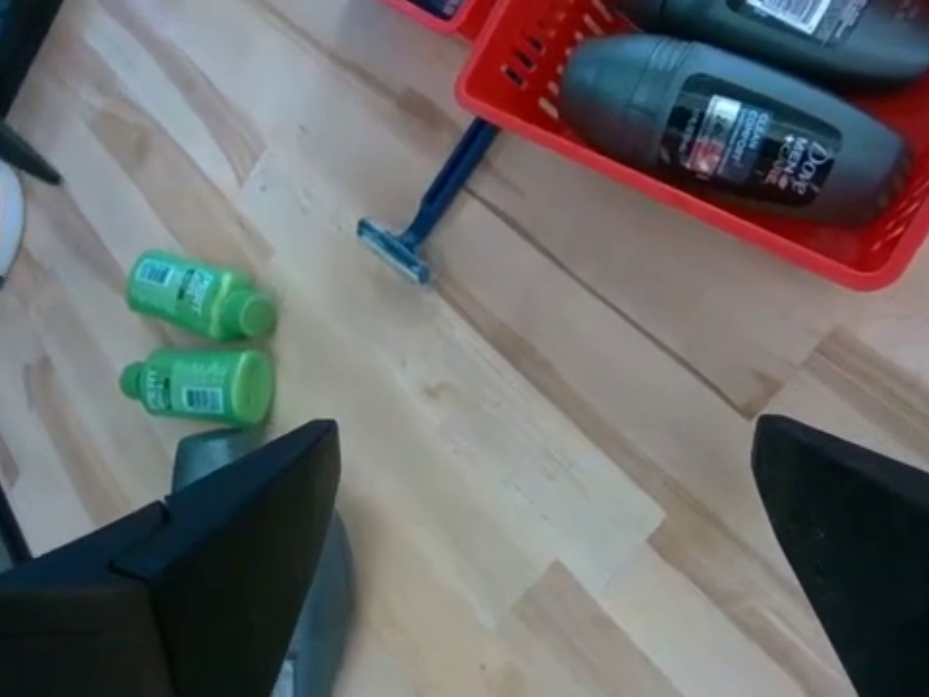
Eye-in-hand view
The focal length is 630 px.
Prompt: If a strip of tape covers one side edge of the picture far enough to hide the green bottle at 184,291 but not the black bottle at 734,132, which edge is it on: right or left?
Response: left

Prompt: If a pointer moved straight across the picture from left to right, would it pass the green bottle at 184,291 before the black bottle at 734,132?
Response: yes

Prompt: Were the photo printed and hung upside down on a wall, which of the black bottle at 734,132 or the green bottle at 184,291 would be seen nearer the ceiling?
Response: the green bottle

